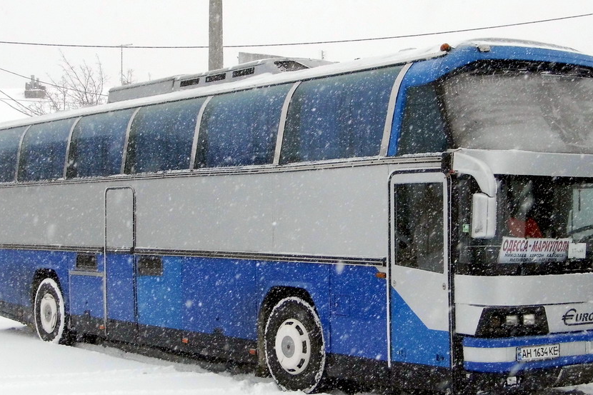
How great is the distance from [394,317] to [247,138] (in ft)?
10.2

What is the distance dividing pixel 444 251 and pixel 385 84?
181 centimetres

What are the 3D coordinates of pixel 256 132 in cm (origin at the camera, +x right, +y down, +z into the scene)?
(-44, -72, 1112)

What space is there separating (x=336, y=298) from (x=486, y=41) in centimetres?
286

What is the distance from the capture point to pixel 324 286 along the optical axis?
10035 mm

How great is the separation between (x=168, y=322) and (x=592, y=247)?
226 inches

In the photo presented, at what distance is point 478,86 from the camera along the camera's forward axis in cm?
875

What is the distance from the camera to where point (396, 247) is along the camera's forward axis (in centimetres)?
912

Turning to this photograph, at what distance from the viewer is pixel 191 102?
12.5 meters

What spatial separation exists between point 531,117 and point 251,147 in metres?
3.49

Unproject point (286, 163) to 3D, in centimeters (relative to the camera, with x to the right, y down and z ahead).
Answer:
(-11, -36, 1060)

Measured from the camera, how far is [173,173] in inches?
490

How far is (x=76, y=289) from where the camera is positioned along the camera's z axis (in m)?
14.7

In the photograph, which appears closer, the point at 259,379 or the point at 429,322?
the point at 429,322

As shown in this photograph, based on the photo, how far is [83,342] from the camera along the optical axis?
15619mm

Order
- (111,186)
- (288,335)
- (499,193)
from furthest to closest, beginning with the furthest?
1. (111,186)
2. (288,335)
3. (499,193)

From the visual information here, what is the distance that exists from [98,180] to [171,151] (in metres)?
1.92

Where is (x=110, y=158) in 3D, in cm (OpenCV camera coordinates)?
(-255, -54, 1387)

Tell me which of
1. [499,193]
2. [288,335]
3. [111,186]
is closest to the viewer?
[499,193]

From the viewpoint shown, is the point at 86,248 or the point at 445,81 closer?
the point at 445,81

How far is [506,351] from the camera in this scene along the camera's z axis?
27.2 feet

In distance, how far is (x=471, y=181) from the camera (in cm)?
844
